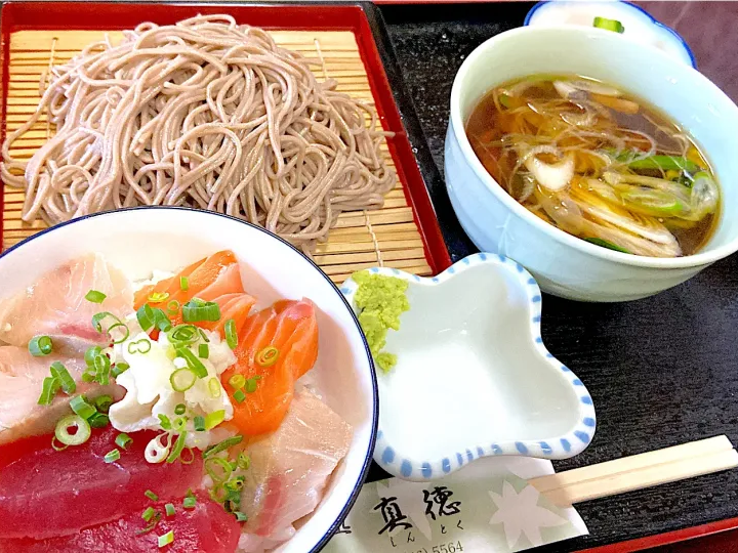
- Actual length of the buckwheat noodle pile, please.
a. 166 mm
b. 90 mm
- a.
